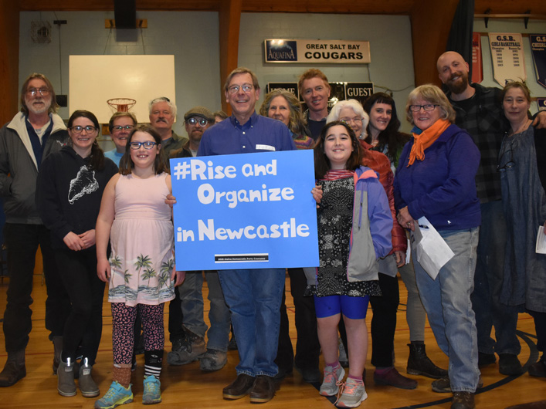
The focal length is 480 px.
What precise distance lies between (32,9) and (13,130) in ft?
22.4

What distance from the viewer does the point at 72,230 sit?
2630mm

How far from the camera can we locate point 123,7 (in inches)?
325

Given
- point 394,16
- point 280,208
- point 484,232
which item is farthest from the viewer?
point 394,16

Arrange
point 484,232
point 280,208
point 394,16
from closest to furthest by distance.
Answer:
1. point 280,208
2. point 484,232
3. point 394,16

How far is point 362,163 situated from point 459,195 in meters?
0.53

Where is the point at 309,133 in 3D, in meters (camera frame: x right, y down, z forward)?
(0.24, -0.47, 3.14)

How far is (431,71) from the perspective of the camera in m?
8.86

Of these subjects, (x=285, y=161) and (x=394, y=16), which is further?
(x=394, y=16)

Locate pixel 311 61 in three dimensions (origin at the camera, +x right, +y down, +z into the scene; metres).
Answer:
(0.74, -2.75, 9.13)

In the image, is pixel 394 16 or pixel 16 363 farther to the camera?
pixel 394 16

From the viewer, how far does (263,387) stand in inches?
93.8

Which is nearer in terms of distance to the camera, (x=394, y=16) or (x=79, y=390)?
(x=79, y=390)

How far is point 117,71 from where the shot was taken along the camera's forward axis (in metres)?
7.86

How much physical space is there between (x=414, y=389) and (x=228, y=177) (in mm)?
1470

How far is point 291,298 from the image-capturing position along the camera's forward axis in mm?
5735

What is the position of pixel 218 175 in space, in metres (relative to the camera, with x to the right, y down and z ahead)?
(-0.28, -0.15, 2.44)

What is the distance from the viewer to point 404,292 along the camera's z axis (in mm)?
5819

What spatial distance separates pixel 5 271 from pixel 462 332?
27.0ft

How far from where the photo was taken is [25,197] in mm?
2874

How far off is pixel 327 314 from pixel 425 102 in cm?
119

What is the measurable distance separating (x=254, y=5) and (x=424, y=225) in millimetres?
7680

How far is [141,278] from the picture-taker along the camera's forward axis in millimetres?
2450
